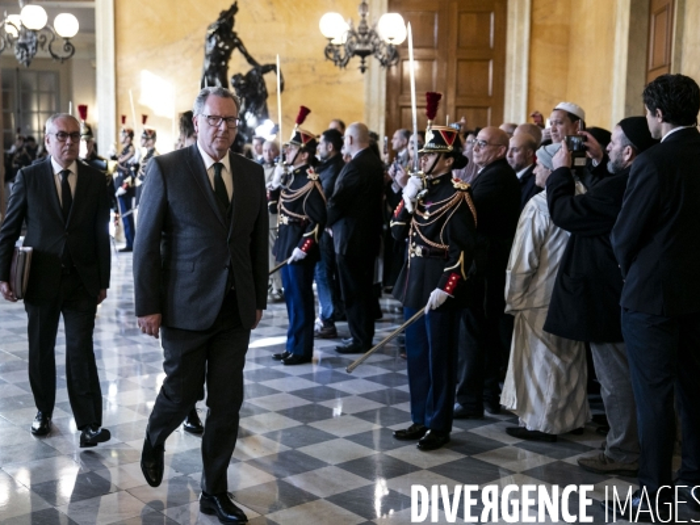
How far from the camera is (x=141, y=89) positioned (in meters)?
15.5

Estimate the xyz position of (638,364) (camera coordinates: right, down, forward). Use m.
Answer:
(1.25, 0.44, 3.96)

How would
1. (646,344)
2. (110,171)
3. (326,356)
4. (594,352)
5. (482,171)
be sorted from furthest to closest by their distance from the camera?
(110,171)
(326,356)
(482,171)
(594,352)
(646,344)

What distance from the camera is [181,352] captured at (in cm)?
385

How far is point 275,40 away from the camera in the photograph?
15.4 metres

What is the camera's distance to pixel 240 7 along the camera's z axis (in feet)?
50.3

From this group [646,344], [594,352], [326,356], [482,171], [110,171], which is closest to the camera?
[646,344]

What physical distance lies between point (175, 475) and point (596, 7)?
1021cm

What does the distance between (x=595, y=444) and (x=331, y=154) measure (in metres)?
3.82

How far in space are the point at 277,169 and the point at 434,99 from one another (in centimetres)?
345

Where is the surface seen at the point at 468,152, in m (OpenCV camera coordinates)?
(1.06, -0.99, 8.28)

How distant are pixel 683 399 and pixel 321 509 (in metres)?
1.69

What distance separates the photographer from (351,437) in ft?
16.8

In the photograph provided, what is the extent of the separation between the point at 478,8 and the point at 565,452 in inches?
444

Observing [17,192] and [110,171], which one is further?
[110,171]

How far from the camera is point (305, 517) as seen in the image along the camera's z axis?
13.0 feet

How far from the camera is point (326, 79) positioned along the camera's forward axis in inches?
608

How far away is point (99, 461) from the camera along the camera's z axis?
4649mm

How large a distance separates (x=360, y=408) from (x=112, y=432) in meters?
1.52

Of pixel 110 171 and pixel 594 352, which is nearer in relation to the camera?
pixel 594 352

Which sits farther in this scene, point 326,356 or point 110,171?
point 110,171

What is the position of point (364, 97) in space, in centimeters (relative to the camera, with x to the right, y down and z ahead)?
(24, -275, 1537)

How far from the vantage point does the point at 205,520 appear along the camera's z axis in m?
3.91
